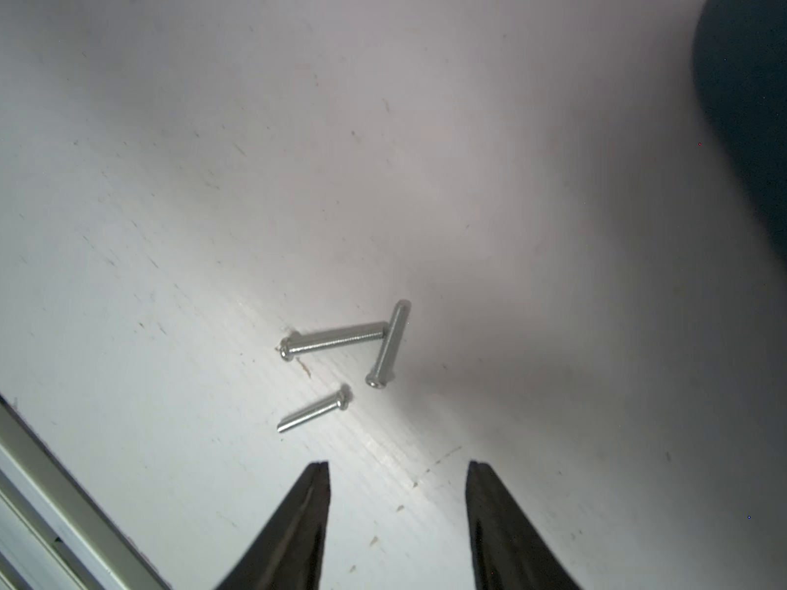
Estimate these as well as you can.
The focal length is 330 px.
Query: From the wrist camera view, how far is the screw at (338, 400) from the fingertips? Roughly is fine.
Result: 5 cm
